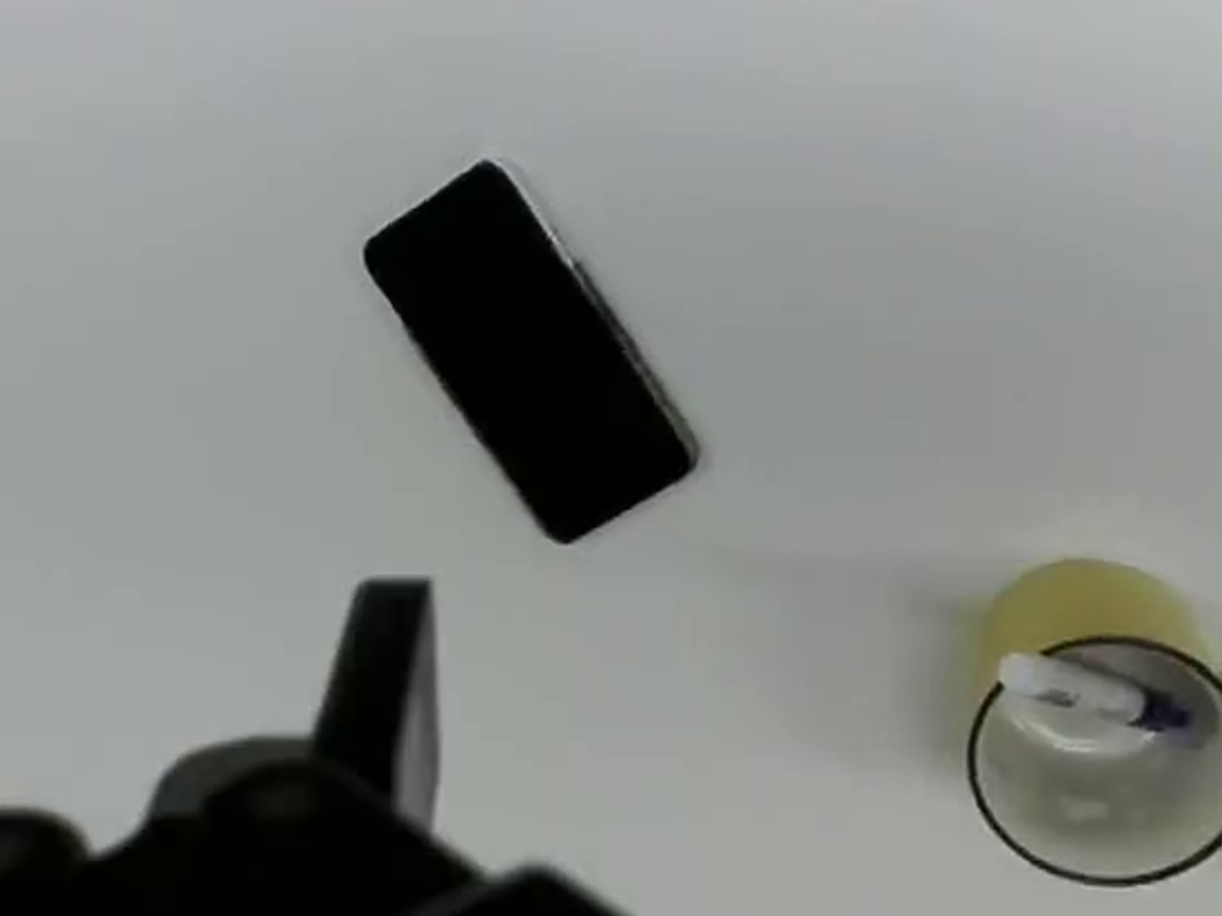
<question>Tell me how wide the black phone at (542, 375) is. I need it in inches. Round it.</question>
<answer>3 inches</answer>
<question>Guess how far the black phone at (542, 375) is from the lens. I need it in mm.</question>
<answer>647 millimetres</answer>
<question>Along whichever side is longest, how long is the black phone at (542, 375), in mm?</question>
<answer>146 millimetres</answer>
